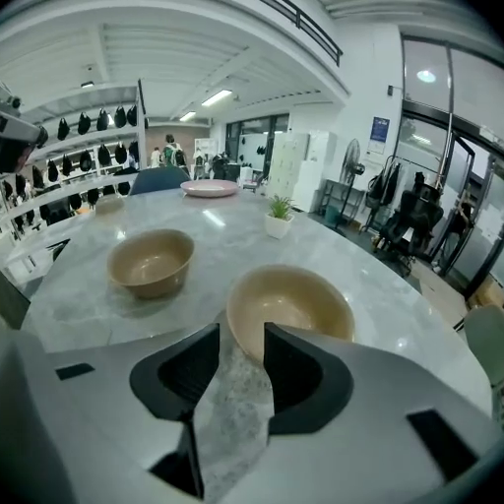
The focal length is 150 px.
[request] Hey, how wide's the small potted plant at column 280, row 218?
[reply] 5.4 centimeters.
[request] How long is the small potted plant at column 280, row 218 please?
[reply] 8.3 centimeters.
